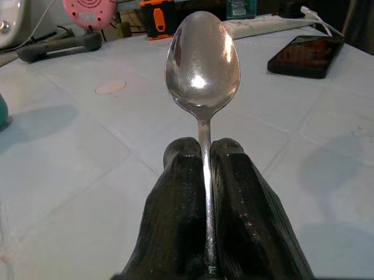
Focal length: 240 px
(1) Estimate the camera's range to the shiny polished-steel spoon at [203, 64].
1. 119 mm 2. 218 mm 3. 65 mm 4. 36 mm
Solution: 1
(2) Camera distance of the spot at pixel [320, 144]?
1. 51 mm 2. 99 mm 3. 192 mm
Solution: 3
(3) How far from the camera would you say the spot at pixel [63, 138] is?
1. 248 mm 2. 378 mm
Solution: 1
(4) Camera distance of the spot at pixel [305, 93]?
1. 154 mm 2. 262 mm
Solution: 2
